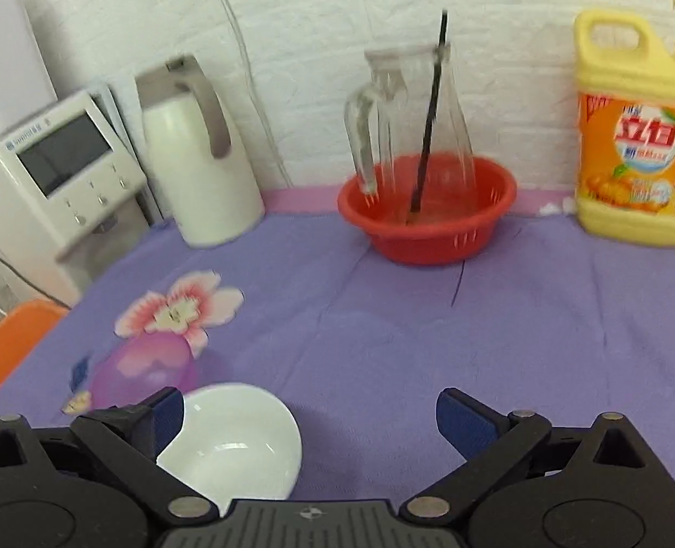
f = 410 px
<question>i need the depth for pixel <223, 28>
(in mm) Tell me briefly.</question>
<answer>472 mm or so.</answer>
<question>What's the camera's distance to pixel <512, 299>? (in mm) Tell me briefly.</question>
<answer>Its depth is about 332 mm.</answer>
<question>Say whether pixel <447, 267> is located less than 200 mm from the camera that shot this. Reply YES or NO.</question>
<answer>NO</answer>
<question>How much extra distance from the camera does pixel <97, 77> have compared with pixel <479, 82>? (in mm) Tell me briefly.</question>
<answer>Estimated 166 mm.</answer>
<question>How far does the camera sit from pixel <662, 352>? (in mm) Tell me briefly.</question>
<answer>Its depth is about 240 mm.</answer>
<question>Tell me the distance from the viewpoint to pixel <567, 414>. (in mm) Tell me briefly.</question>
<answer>Maybe 232 mm.</answer>
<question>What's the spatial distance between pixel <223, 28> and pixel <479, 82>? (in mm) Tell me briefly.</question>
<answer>~343 mm</answer>
